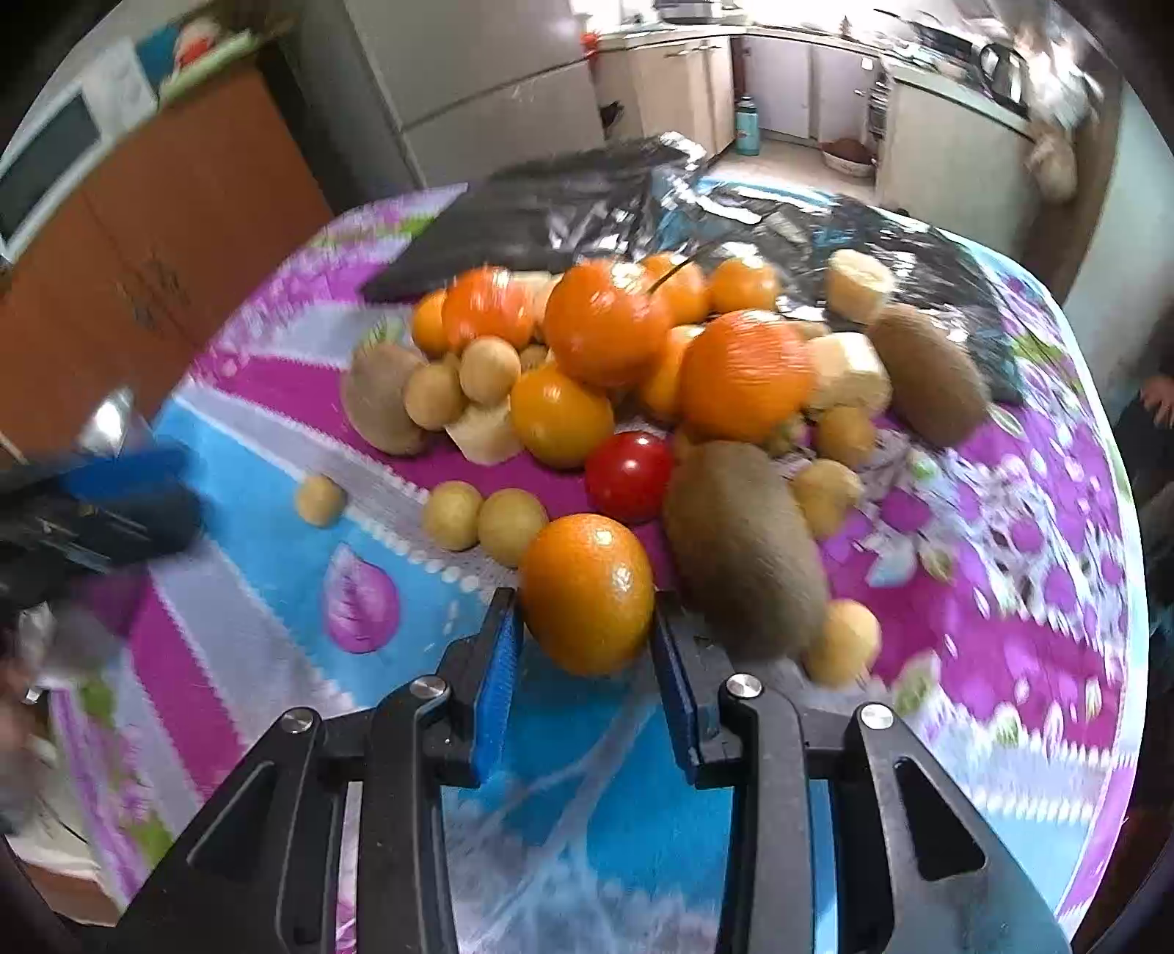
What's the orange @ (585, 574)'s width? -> 3.4 cm
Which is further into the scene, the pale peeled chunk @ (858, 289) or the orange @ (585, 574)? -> the pale peeled chunk
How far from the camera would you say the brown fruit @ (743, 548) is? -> 10.8 cm
